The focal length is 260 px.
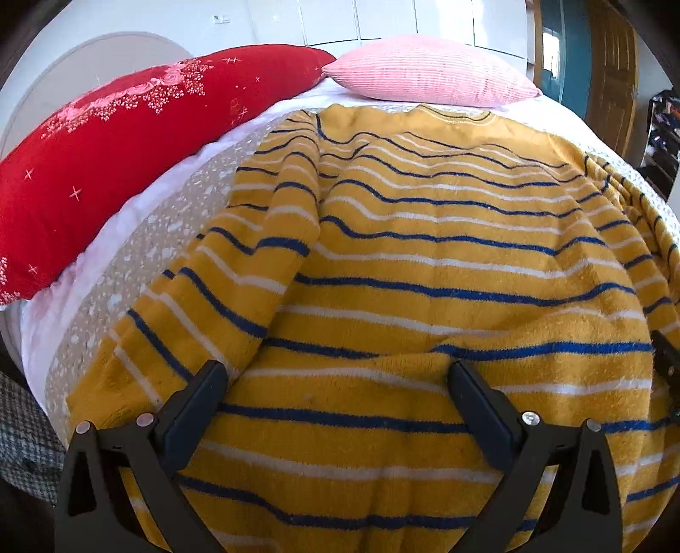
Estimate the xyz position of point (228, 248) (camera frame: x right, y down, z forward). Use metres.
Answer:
(-0.061, -0.021, 0.139)

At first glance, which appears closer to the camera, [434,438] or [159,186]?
[434,438]

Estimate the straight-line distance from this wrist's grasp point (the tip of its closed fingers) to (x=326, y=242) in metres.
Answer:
0.062

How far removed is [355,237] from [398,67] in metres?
0.431

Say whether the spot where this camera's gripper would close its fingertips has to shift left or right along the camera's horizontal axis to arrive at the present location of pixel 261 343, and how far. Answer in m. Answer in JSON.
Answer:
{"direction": "left", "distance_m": 0.035}

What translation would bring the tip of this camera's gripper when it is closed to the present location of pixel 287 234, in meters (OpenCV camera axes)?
(-0.025, -0.061, 0.001)

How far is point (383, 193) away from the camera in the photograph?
0.563ft

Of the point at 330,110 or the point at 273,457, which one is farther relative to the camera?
the point at 330,110

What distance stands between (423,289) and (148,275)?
0.641 ft

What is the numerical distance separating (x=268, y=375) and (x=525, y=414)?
0.098m

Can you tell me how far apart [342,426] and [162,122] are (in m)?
0.444

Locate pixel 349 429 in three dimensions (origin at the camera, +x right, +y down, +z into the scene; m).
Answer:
(0.005, 0.051, 0.084)

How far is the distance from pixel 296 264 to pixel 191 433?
89mm

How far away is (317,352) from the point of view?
11.1 cm

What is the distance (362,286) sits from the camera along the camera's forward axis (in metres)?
0.130

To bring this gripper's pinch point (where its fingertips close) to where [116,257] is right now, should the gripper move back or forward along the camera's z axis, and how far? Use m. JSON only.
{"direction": "forward", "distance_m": 0.068}

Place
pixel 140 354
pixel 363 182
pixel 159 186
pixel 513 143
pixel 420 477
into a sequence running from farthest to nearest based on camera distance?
pixel 159 186 → pixel 513 143 → pixel 363 182 → pixel 140 354 → pixel 420 477

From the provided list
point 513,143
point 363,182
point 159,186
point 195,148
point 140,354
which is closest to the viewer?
point 140,354

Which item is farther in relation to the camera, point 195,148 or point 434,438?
point 195,148

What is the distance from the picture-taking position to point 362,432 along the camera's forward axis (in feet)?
0.272

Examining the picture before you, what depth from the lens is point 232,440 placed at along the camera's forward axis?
3.21 inches

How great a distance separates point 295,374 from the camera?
10.1cm

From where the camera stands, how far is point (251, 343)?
109 mm

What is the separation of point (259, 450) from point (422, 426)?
0.061m

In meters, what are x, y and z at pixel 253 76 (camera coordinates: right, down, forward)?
(-0.178, -0.446, 0.406)

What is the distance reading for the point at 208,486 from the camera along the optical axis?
0.070 metres

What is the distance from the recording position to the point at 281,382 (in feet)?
0.322
